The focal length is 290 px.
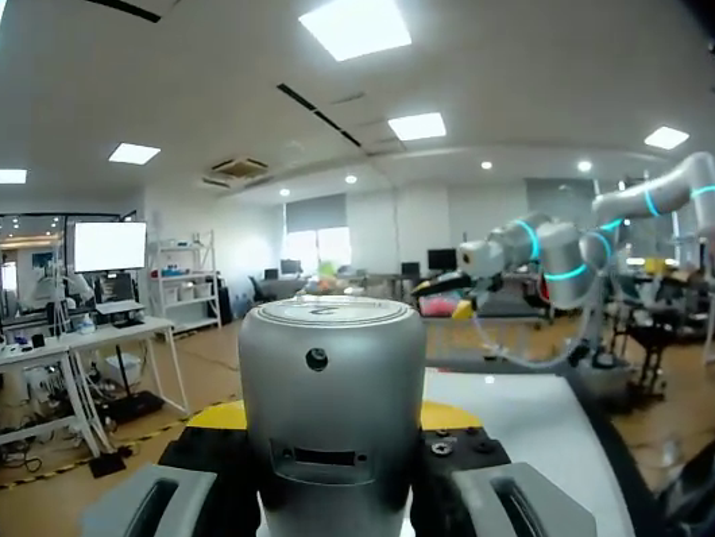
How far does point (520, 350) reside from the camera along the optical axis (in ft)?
4.760

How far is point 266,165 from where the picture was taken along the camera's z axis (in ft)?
13.285

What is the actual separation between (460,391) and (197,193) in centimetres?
537.0

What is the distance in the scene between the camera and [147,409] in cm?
155.8

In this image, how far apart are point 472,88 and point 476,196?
2963 mm

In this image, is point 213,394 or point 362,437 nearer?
point 362,437

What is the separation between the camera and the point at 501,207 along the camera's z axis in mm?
4768

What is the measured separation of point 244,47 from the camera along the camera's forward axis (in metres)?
1.465

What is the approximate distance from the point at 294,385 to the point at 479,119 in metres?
3.566

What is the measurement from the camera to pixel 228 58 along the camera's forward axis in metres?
1.537

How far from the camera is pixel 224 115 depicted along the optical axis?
7.774 feet

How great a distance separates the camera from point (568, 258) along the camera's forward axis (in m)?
0.478

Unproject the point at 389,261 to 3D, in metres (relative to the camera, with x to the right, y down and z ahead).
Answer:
(0.589, -0.138, 5.295)

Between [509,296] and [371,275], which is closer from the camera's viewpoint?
[509,296]

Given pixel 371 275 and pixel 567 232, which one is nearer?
pixel 567 232

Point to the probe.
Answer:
[331,418]

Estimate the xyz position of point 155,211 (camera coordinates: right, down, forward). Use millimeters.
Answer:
(-3347, -1004, 3856)

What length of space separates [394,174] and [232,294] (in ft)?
12.359
